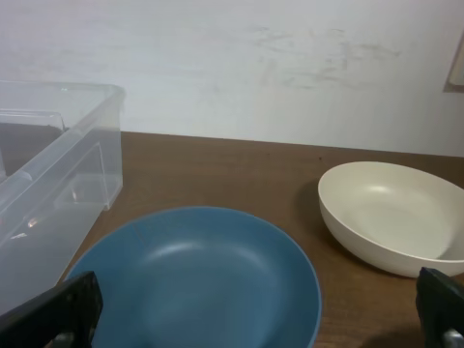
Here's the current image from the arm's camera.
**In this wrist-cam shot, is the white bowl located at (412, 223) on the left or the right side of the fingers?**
right

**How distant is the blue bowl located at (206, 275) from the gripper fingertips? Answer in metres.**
0.242

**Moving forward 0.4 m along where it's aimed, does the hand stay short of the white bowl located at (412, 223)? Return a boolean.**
False

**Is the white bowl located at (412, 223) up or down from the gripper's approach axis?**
down

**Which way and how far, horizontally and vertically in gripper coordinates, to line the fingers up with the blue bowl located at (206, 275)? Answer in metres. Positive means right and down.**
(-0.047, 0.158)

